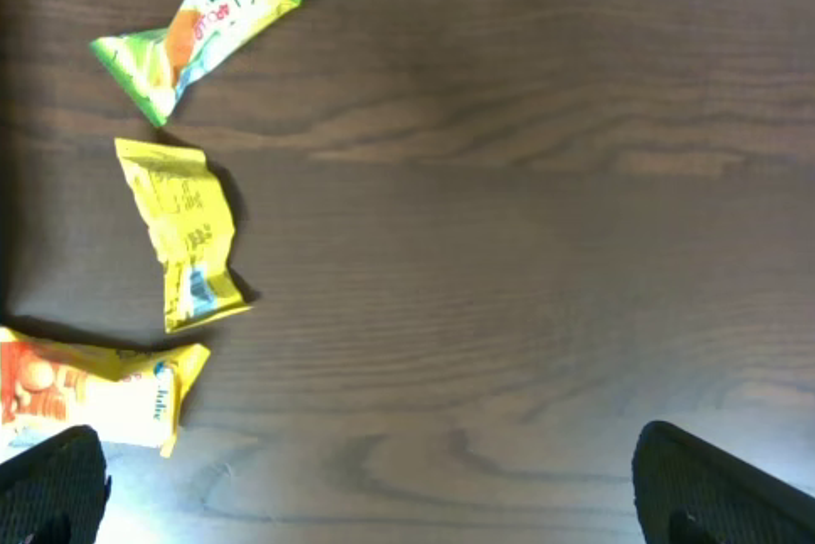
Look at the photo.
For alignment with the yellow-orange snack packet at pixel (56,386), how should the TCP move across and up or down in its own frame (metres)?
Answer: 0.162m to the left, then 0.107m down
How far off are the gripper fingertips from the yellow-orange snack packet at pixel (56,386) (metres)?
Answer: ~0.253m
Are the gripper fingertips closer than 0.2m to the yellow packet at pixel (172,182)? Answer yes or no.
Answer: no
